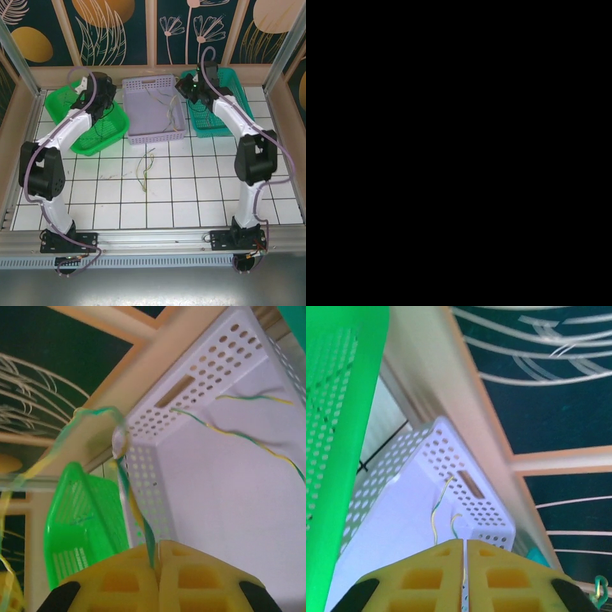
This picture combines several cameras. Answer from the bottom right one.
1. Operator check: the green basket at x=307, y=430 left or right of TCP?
Left.
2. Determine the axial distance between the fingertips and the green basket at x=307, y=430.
Roughly 13 centimetres.
